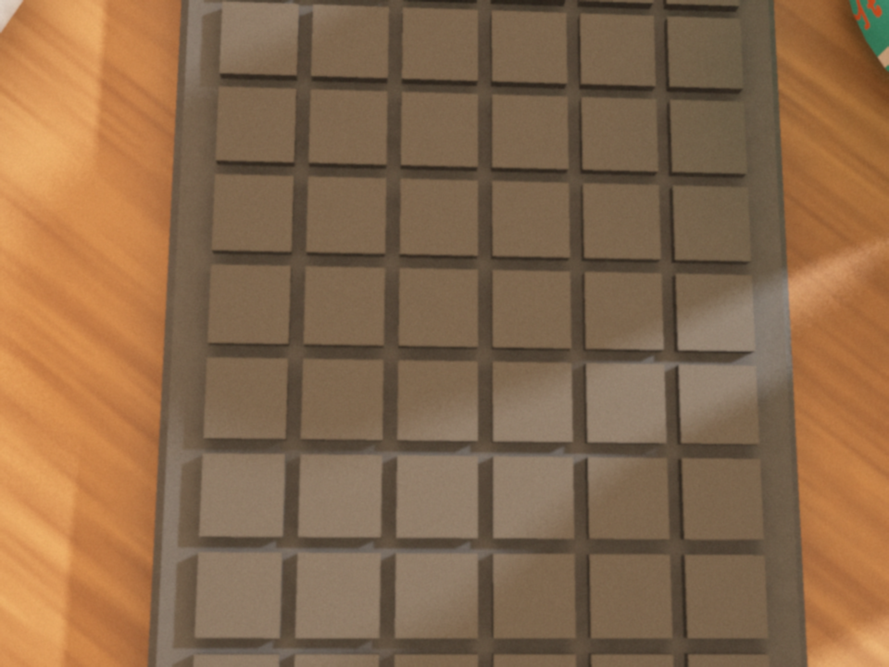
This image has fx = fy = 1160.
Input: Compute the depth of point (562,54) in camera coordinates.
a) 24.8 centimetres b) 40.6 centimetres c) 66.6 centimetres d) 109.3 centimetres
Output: a
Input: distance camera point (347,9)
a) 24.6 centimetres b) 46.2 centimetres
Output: a
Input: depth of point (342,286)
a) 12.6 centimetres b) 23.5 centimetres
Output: b
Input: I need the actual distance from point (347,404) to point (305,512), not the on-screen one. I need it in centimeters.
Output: 2.3 centimetres
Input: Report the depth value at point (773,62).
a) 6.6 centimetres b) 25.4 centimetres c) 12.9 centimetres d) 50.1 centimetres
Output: b
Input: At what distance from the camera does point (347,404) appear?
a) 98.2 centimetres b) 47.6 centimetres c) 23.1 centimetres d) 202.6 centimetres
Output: c
